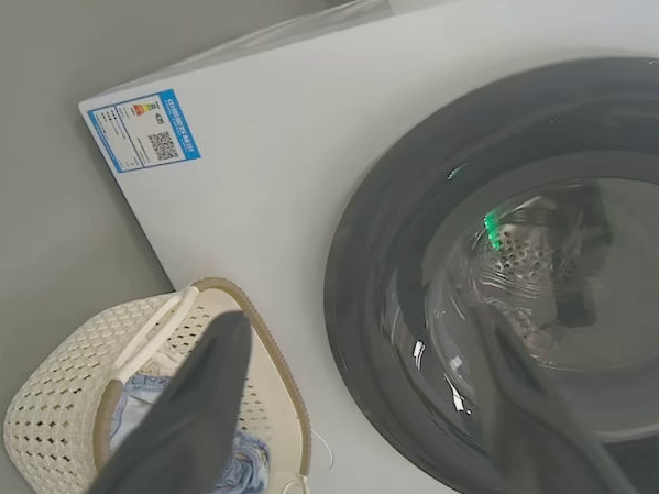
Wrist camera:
the blue energy sticker width (real) = 63 mm.
Distance (the basket @ x=135, y=338, the blue energy sticker @ x=140, y=125) = 200 mm.
